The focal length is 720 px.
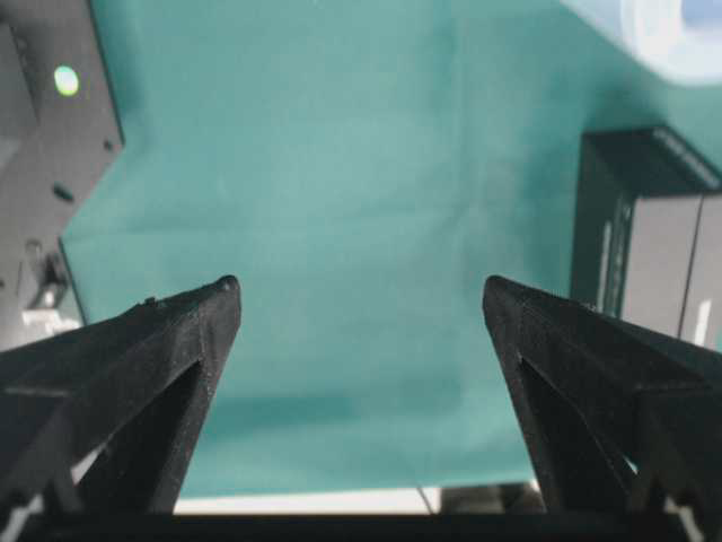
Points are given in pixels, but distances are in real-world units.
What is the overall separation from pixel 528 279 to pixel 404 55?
0.537 ft

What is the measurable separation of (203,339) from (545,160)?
0.307 meters

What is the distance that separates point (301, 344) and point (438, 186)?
0.464 ft

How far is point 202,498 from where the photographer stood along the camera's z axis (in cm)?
55.1

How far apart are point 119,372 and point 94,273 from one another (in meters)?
0.360

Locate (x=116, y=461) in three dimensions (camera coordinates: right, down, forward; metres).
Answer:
(-0.042, 0.036, 0.130)

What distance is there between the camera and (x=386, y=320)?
0.464 metres

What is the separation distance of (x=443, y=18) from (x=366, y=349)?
0.216 m

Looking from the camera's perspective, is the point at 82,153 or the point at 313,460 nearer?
the point at 82,153

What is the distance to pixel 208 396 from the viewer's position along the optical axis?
0.149 metres

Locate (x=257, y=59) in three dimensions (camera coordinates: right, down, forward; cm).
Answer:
(-4.7, -10.6, 37.0)

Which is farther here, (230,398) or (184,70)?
(230,398)

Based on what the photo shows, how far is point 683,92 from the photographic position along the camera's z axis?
386 millimetres

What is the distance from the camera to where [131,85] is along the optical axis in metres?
0.380

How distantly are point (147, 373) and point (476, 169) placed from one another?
0.317 meters

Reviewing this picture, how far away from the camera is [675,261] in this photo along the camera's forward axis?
0.347 metres

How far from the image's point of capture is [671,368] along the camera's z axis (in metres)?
0.097

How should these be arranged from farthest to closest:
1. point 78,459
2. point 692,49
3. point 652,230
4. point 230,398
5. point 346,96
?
point 230,398, point 346,96, point 652,230, point 692,49, point 78,459

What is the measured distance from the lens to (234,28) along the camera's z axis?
363mm

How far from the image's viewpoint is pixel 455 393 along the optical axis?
49.6 centimetres

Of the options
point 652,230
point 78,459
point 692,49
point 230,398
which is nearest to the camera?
point 78,459

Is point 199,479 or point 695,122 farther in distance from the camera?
point 199,479

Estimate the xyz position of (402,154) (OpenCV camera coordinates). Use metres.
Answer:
(0.030, -0.062, 0.402)
